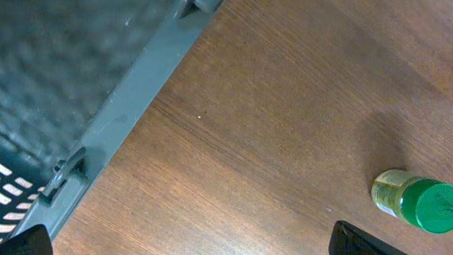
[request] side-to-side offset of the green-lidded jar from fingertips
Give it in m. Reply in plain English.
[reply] The TCP must translate sideways to align with the green-lidded jar, by 0.285 metres to the right.
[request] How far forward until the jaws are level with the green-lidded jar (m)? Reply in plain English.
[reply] The approach-axis offset between the TCP and the green-lidded jar is 0.211 metres.
